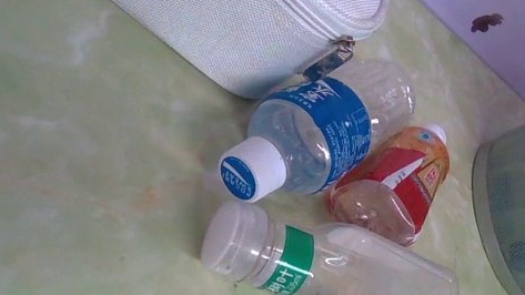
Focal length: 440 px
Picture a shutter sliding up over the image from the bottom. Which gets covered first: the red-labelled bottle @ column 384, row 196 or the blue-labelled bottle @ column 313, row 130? the red-labelled bottle
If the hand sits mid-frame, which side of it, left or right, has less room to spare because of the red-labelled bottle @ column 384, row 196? right
